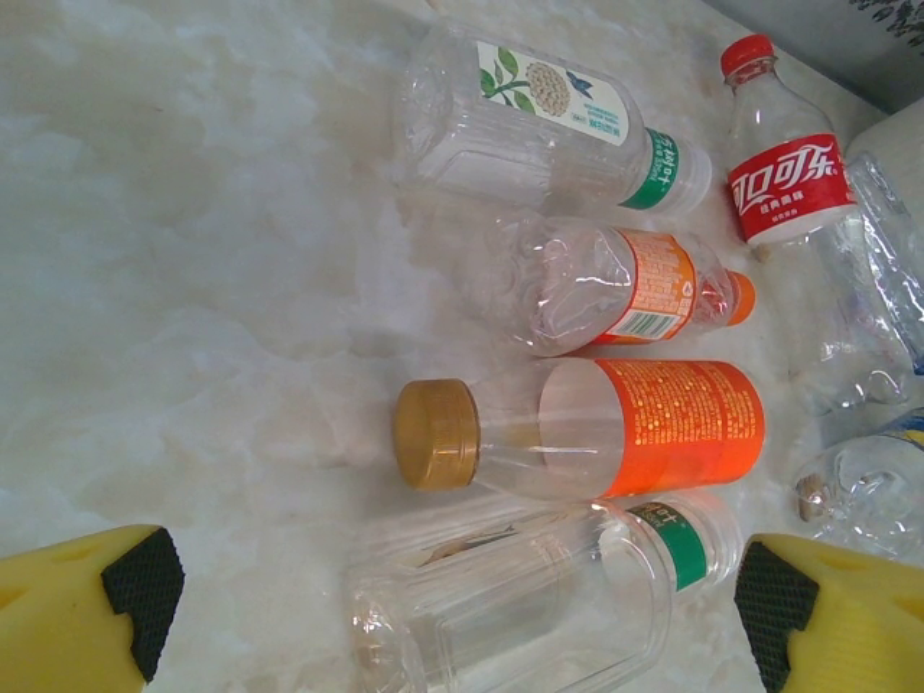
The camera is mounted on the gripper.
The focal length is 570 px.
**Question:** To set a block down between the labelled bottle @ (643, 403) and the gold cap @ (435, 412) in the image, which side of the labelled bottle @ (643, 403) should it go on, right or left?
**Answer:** left

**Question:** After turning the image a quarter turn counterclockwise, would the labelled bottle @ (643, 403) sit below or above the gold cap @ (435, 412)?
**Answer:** above

